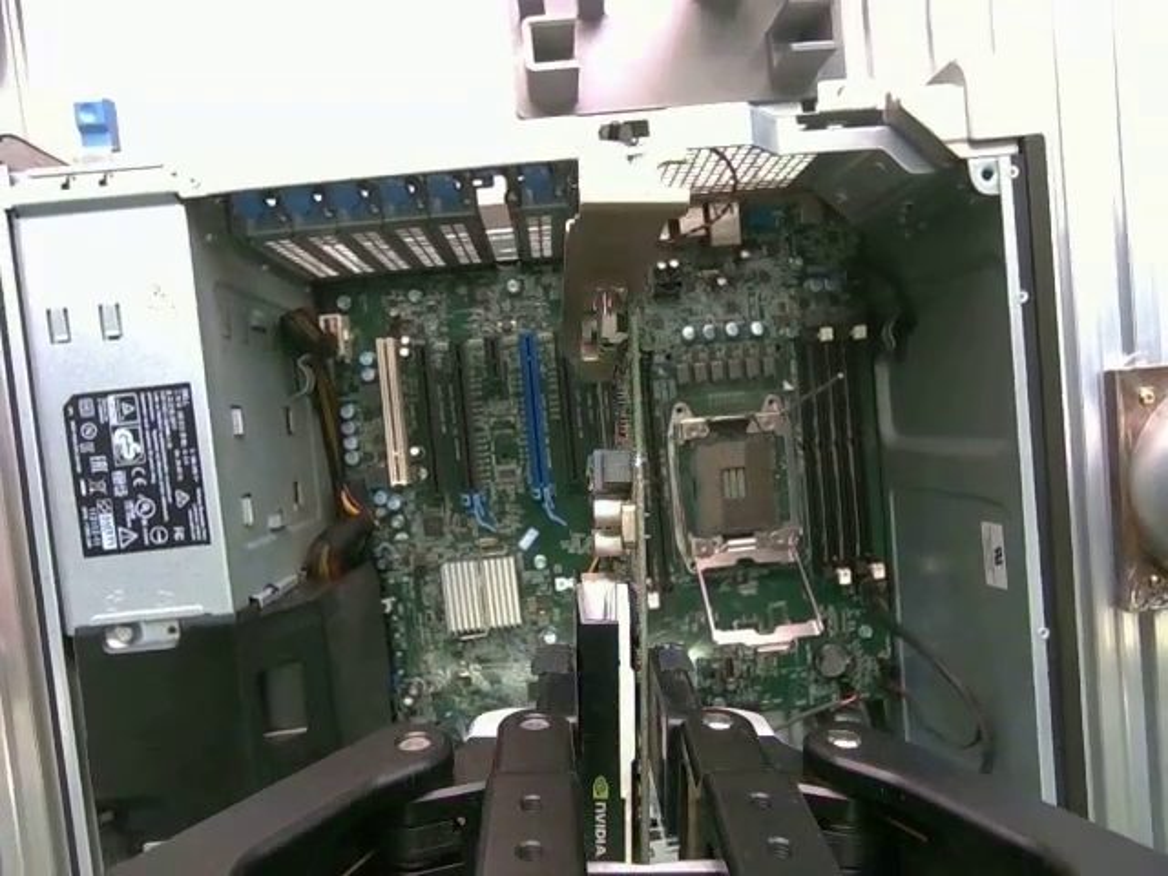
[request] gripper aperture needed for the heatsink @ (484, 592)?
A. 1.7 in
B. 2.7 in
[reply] A
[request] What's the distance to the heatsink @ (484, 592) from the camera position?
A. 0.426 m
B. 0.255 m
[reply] A
